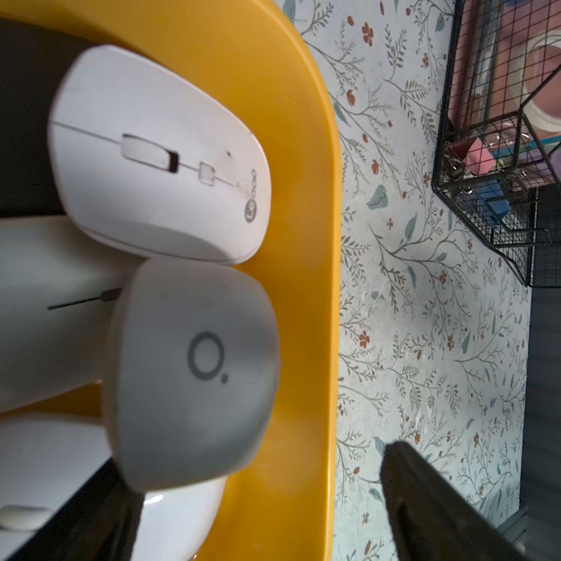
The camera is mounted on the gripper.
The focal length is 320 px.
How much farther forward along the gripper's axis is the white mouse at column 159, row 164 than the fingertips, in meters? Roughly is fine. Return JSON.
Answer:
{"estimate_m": 0.04}
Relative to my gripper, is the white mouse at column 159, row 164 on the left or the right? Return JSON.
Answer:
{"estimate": "left"}
